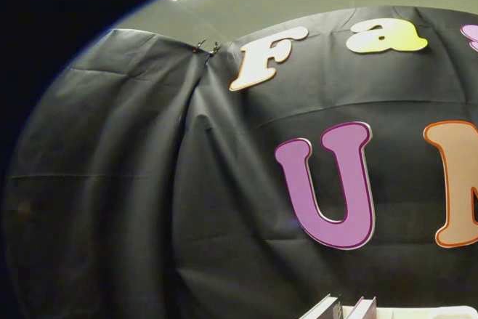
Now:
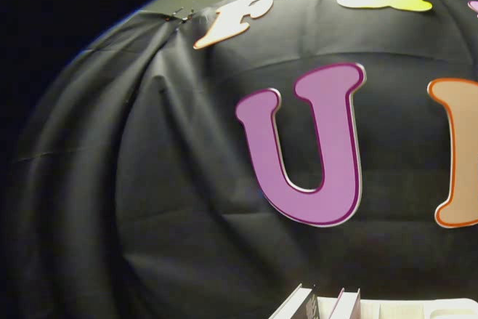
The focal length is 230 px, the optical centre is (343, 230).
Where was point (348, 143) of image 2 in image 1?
[362, 186]
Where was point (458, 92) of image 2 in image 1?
[449, 134]
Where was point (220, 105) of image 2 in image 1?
[259, 146]
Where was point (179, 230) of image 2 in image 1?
[227, 251]
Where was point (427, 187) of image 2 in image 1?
[428, 216]
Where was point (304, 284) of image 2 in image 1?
[331, 294]
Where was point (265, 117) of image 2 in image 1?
[300, 162]
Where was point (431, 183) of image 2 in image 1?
[431, 212]
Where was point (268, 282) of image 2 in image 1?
[301, 296]
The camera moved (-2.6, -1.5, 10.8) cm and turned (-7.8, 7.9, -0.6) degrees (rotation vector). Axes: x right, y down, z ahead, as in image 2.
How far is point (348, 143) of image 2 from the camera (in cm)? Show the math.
In image 1: (362, 186)
Lens distortion: too large to triangulate
Depth by eye ≈ 29.1 cm
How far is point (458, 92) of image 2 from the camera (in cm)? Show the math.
In image 1: (449, 134)
Lens distortion: too large to triangulate
Depth by eye ≈ 28.3 cm
